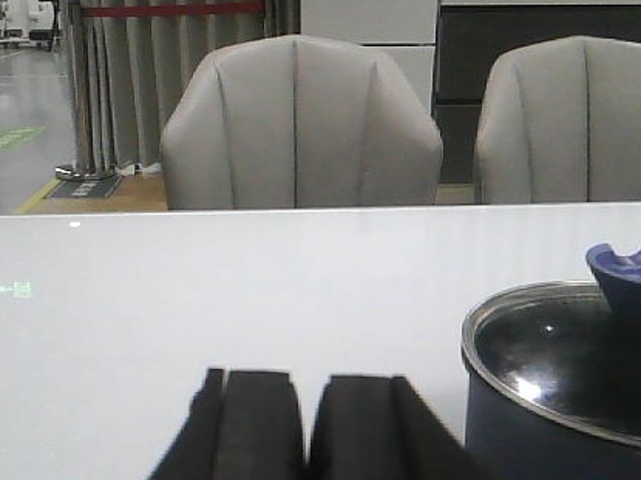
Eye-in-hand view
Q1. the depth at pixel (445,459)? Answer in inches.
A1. 3.6

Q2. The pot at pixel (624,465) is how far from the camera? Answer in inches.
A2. 12.1

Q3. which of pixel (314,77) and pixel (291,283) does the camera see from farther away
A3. pixel (314,77)

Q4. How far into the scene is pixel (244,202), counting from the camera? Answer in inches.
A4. 53.3

